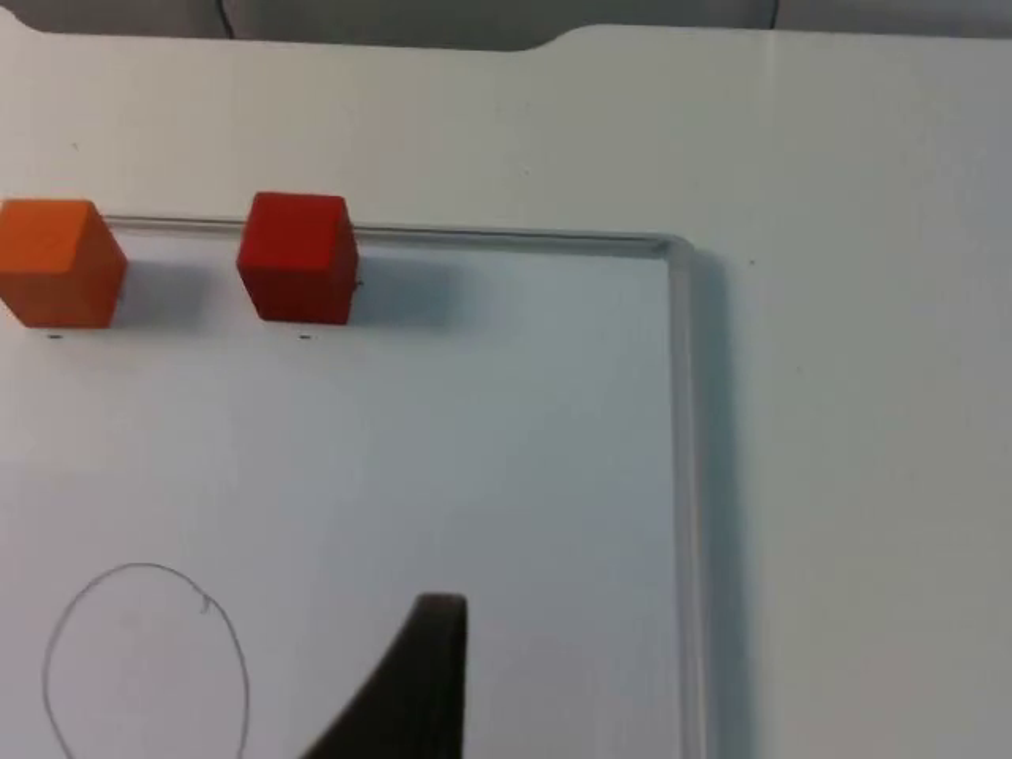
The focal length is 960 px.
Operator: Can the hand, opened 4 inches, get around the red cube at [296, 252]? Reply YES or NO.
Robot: YES
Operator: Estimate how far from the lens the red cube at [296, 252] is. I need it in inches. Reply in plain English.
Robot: 19 inches or so.
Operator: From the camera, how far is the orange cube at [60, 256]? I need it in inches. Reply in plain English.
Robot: Approximately 20 inches.
